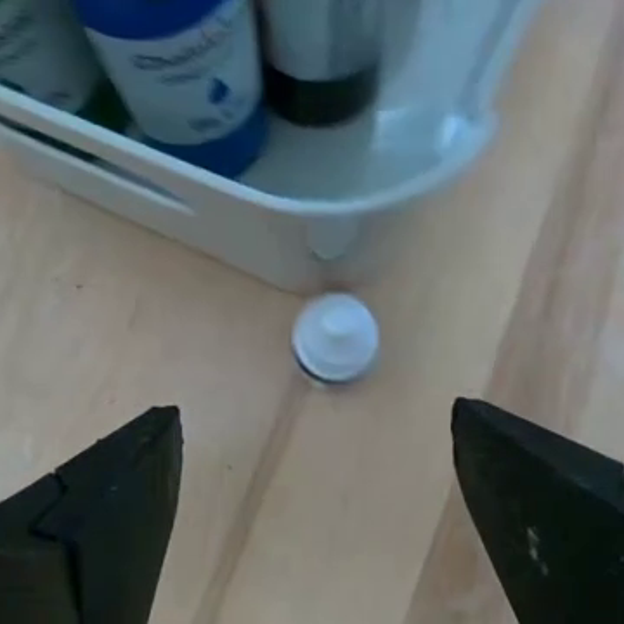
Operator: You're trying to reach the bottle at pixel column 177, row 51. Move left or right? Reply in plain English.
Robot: It's left for the bottle at pixel column 177, row 51.
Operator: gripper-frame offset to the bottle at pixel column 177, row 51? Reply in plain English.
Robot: You'd move 2.5 cm left, 6.6 cm up and 1.7 cm forward.
